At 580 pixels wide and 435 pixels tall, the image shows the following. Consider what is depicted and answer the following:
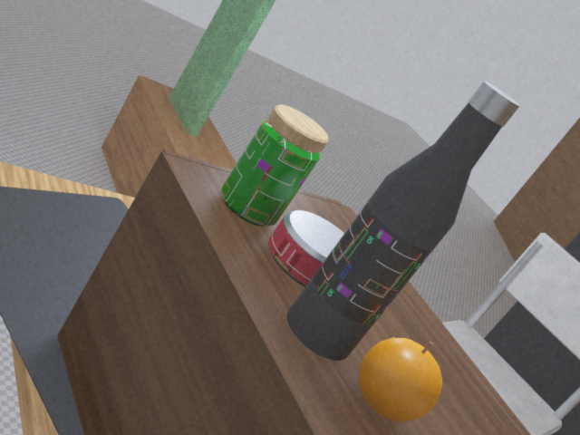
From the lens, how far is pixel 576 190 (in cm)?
476.4

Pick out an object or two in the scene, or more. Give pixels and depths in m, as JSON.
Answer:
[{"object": "jar", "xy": [274, 166], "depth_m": 0.614}]

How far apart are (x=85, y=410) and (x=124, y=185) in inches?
78.75

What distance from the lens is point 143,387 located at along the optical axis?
60.9 cm

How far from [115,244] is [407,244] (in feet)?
1.117

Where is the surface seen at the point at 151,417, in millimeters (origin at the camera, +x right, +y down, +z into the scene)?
(-119, 172, 590)

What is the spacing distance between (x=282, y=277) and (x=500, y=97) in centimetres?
24.2

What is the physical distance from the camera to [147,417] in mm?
596

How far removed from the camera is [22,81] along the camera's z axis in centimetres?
298.1

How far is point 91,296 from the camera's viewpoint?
720 mm

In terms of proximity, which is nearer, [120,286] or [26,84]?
[120,286]

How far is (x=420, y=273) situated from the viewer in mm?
3762

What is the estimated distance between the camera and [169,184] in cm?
64.4

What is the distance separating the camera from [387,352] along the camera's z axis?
1.606 ft

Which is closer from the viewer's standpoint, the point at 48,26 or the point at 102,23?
the point at 48,26

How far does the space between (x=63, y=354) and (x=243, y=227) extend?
0.882 feet

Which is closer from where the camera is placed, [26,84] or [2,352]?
[2,352]

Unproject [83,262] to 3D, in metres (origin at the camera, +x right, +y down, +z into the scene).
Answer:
(-0.269, 0.059, 0.897)
